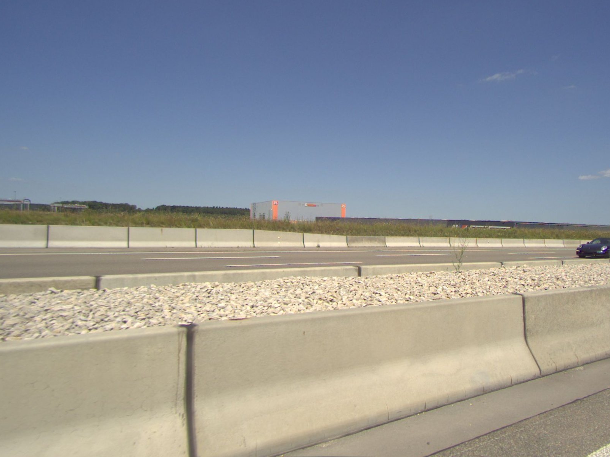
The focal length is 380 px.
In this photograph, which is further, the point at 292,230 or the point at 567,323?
the point at 292,230

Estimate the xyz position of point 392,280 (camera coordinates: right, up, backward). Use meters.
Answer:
(1.25, -0.71, -5.28)

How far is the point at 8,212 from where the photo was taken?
21.8m

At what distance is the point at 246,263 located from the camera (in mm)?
13535

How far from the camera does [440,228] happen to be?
1426 inches

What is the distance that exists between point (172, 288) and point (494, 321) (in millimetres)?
3524

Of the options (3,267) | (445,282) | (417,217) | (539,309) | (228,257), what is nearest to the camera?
(539,309)

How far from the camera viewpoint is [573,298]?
4433 mm

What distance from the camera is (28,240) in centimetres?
1921

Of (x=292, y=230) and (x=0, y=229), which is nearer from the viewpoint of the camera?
(x=0, y=229)

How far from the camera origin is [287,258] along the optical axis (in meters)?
16.4

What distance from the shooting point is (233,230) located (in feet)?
77.9

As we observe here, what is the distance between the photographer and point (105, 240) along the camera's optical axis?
2063 centimetres

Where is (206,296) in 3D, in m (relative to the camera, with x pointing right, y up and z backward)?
(-0.99, -0.66, -3.84)

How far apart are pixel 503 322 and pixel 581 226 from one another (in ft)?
191

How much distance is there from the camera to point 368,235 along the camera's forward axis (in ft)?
93.1

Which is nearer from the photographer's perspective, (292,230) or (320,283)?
(320,283)

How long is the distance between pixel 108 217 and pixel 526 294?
24.6m

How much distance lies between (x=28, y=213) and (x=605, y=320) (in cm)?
2622

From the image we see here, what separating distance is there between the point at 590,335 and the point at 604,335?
261 mm

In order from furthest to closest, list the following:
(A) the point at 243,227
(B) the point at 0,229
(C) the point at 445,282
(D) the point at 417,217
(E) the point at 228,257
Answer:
1. (D) the point at 417,217
2. (A) the point at 243,227
3. (B) the point at 0,229
4. (E) the point at 228,257
5. (C) the point at 445,282

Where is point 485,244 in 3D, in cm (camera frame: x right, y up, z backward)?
(1681, -144, -3375)

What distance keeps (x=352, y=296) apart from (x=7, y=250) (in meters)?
18.8
